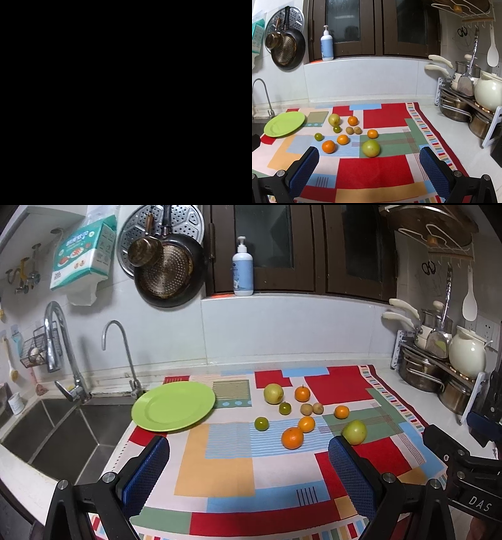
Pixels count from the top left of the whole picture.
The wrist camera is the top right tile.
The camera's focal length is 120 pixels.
Less than 72 cm between the lens and the green apple @ (x=371, y=148)?
[A] No
[B] Yes
[B]
How much farther away does pixel (x=361, y=28) sit than pixel (x=303, y=130)?
[A] 14.0 cm
[B] 24.9 cm
[A]
Depth of pixel (x=327, y=48) from the viewer?
[A] 27.8 cm
[B] 52.6 cm
[B]
Which one is deeper in the image, pixel (x=436, y=101) or the large orange @ (x=328, y=146)?
[A] the large orange @ (x=328, y=146)
[B] pixel (x=436, y=101)
[B]
What depth would a depth sensor at the camera report for pixel (x=420, y=100)?
[A] 30.4 cm
[B] 140.7 cm
[C] 65.4 cm
[C]
how far behind pixel (x=365, y=133), depth-wise, is pixel (x=361, y=17)?
[A] 2.6 cm
[B] 11.0 cm
[C] 5.3 cm
[B]
Distance of pixel (x=436, y=101) relative to the large orange @ (x=328, y=146)?
[A] 60.2 cm
[B] 15.6 cm
[C] 30.6 cm
[D] 118.4 cm
[A]
How far is the green apple @ (x=371, y=148) located from pixel (x=327, y=48)?
[A] 23.2 cm
[B] 49.5 cm
[B]
